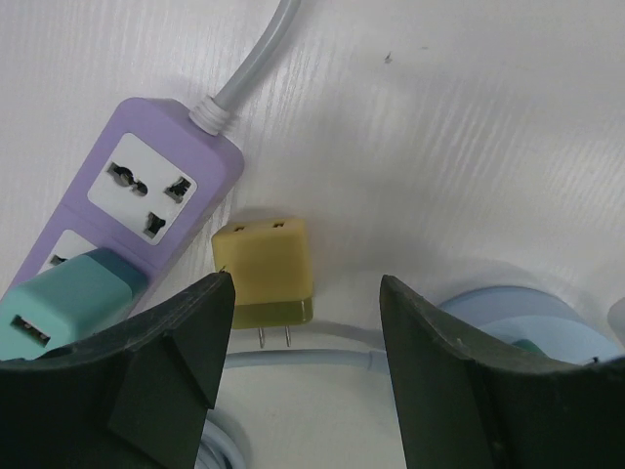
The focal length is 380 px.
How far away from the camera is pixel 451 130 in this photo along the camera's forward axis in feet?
0.56

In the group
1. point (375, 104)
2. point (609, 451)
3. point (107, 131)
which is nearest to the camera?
point (609, 451)

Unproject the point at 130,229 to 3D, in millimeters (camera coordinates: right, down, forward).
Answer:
(-78, -4, 159)

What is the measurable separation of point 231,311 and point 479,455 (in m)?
0.10

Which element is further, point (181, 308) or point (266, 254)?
point (266, 254)

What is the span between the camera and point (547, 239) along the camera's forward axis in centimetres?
18.4

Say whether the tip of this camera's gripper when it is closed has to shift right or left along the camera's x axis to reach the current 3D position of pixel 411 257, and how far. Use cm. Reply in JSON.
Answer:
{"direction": "right", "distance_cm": 5.1}

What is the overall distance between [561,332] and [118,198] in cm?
19.8

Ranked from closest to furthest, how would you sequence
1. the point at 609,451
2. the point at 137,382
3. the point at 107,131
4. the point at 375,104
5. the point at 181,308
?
the point at 609,451, the point at 137,382, the point at 181,308, the point at 107,131, the point at 375,104

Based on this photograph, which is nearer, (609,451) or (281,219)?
(609,451)

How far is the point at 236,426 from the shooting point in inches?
8.74

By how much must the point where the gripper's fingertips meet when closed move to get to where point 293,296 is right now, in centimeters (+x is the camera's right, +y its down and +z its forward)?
(-0.6, 0.9, 1.9)

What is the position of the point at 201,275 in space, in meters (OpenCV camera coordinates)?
(-0.059, 0.019, 0.195)

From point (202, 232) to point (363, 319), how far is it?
94 mm

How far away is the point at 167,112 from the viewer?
147 mm

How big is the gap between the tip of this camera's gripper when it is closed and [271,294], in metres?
0.03

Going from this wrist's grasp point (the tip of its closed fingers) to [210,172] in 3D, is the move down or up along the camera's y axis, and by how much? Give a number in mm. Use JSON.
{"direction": "up", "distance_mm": 42}

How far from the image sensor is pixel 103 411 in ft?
0.20

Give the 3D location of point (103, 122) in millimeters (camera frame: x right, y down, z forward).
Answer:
(-98, -53, 174)

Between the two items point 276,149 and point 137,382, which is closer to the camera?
point 137,382

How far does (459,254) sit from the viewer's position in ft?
0.62

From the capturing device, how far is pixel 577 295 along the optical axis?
0.19 meters

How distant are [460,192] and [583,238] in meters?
0.07

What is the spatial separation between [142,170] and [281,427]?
0.532 feet

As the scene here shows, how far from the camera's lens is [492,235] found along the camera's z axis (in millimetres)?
185

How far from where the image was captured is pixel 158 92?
17.0 centimetres

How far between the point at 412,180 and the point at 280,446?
0.17 m
